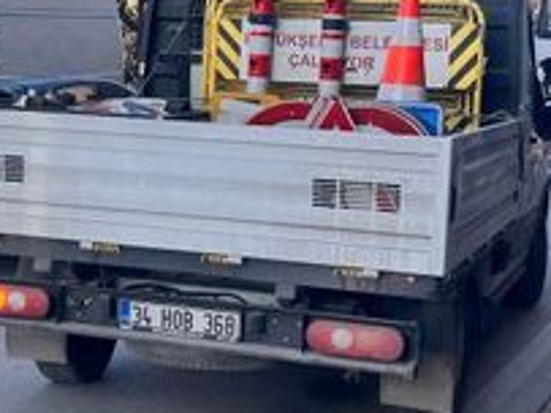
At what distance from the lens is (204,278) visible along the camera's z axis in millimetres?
6317

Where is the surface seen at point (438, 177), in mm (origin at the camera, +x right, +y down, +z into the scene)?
(613, -110, 5758)

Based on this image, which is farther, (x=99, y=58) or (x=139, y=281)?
(x=99, y=58)

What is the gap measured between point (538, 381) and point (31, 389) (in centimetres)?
273

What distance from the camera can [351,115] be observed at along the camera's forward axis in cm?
721

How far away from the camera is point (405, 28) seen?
26.4 feet

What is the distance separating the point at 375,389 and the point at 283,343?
1.50 m

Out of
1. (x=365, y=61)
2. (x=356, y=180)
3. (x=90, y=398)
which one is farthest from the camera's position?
(x=365, y=61)

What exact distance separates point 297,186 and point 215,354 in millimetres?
906

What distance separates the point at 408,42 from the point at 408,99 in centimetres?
31

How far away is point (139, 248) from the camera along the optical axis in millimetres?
6226

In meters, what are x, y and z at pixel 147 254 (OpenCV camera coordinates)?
(-0.53, 0.20, 6.24)

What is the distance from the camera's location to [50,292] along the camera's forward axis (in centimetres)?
652

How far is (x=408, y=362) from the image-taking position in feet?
20.1

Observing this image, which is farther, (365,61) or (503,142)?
(365,61)

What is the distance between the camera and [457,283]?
21.5 ft

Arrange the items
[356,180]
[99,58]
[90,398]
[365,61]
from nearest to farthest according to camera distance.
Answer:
[356,180] < [90,398] < [365,61] < [99,58]

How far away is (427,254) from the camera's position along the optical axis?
5808 millimetres

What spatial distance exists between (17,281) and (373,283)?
1.67 metres

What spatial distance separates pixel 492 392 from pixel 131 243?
2.50m

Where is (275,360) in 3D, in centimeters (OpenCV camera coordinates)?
(0, 63, 625)

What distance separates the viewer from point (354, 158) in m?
5.85
